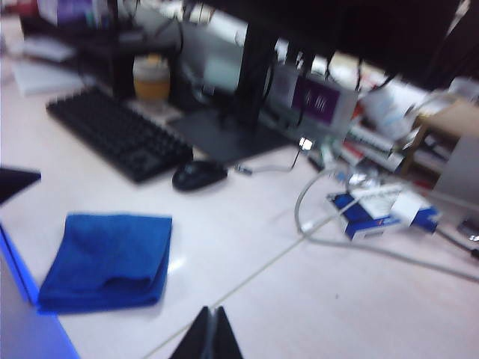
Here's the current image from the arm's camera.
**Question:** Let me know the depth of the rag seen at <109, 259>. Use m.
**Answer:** 0.451 m.

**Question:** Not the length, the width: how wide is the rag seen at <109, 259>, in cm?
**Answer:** 14.9 cm.

